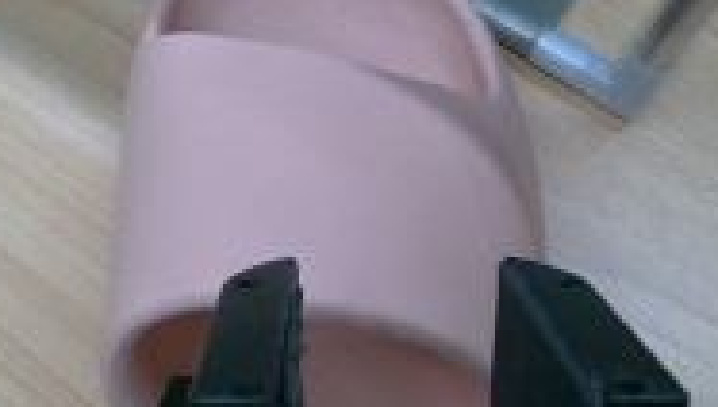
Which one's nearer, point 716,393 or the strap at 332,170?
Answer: the strap at 332,170
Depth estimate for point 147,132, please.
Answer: 169 millimetres
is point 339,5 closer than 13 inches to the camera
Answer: yep
